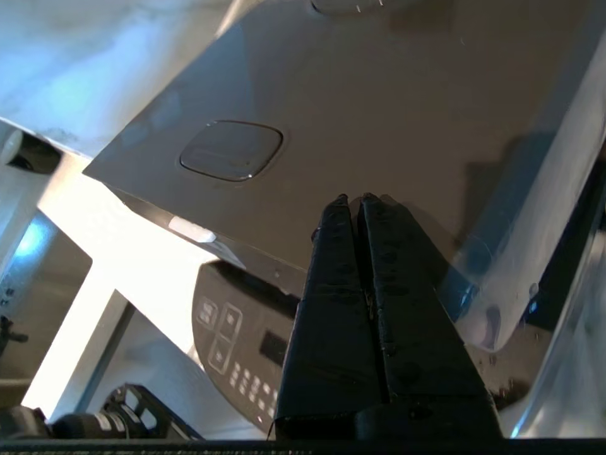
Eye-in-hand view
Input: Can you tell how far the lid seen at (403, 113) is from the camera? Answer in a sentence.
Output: The range from the camera to the lid seen at (403, 113) is 16.9 cm.
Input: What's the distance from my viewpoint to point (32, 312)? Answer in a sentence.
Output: Seen from the camera, point (32, 312) lies at a depth of 114.4 cm.
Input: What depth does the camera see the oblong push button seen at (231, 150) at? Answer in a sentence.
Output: From where the picture was taken, the oblong push button seen at (231, 150) is about 19.2 cm away.
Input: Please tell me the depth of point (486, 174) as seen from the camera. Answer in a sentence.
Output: Point (486, 174) lies at roughly 13.7 cm from the camera.
